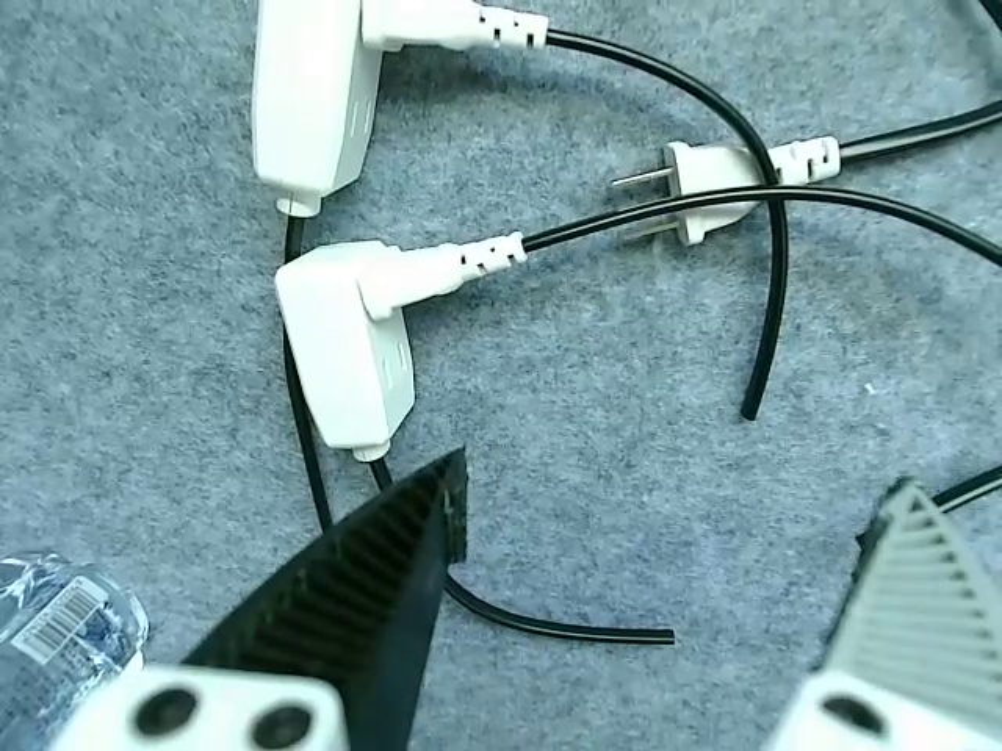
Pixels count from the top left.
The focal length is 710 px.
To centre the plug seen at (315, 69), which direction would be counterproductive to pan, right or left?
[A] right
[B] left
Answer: A
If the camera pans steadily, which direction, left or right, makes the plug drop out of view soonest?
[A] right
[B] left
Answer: A
